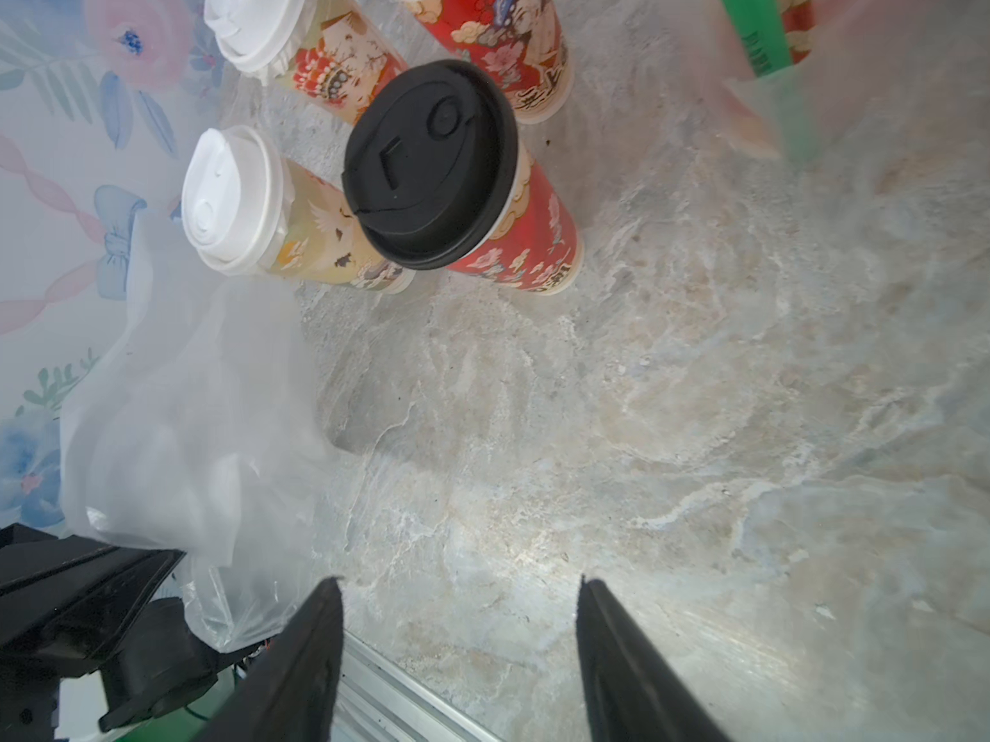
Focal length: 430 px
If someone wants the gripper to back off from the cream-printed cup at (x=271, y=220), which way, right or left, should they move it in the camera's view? right
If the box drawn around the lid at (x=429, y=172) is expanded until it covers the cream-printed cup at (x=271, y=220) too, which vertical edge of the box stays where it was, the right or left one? right
